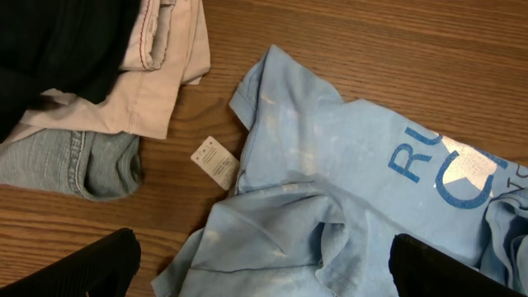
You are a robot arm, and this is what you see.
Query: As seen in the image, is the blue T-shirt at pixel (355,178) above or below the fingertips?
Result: above
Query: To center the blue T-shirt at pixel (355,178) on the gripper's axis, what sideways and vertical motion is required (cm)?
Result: 8.1 centimeters right, 5.7 centimeters down
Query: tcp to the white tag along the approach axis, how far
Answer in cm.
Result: 13.5 centimeters
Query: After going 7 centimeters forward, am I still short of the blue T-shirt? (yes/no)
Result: yes
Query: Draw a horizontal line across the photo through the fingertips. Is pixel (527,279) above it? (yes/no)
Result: no
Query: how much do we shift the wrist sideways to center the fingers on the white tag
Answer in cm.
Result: 4.2 centimeters left
